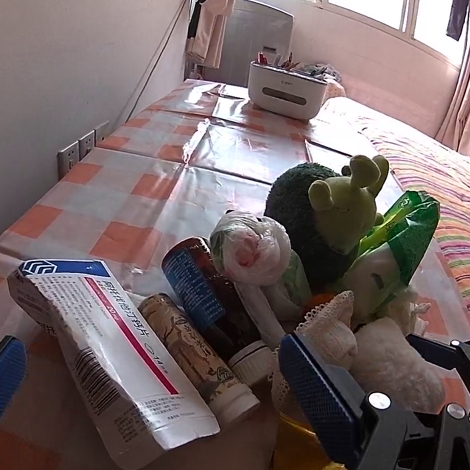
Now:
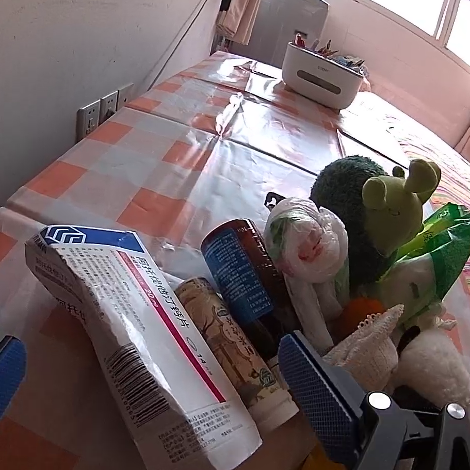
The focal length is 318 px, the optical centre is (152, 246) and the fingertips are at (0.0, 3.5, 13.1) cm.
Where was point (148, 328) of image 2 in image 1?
[107, 338]
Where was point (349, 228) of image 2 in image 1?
[297, 232]
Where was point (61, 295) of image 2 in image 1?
[40, 319]
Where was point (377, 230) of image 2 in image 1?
[330, 230]
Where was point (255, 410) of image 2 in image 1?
[214, 404]
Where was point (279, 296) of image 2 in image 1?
[231, 302]
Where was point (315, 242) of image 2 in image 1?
[253, 248]
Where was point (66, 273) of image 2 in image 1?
[39, 297]
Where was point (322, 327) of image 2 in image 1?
[275, 324]
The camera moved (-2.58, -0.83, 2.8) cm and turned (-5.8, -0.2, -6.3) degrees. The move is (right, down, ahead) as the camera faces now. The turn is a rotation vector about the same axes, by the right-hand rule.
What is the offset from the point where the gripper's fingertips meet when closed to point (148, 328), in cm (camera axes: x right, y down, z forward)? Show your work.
Match in image 1: (107, 338)
Lens distortion: small
Without the rotation = (107, 338) rotated by (5.8, 0.2, 6.3) degrees = (101, 299)
Shift in x = 101 − 148 = -47 px
Pixels from centre = 101 − 152 = -51 px
Depth = (focal length × move right − pixels from centre × move ahead) ÷ shift = (318 × (-2.58) − (-51) × 2.8) ÷ (-47) = (-820.44 − (-142.8)) ÷ (-47) = -677.64 ÷ (-47) = 14.4 cm
Right of the camera = (x − centre x) × depth ÷ focal length = (148 − 152) × 14.4 ÷ 318 = -0.2 cm
Down from the camera = (y − centre y) × depth ÷ focal length = (328 − 246) × 14.4 ÷ 318 = 3.7 cm
Offset = (right, down, depth) − fingertips = (-0.2, 3.7, 14.4) − (0.0, 3.5, 13.1) = (-0.2, 0.2, 1.3) cm
Would closing now pinch that exact spot? maybe
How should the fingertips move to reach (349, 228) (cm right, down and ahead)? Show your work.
Match in image 1: (297, 232)
Lens distortion: too large to triangulate
Depth by eye ≈ 20.7 cm
Right of the camera ≈ 15.0 cm
Down from the camera ≈ -1.3 cm
Offset = (right, down, depth) − fingertips = (15.0, -1.3, 20.7) − (0.0, 3.5, 13.1) = (15.0, -4.8, 7.6) cm
Would closing now pinch that exact spot? no
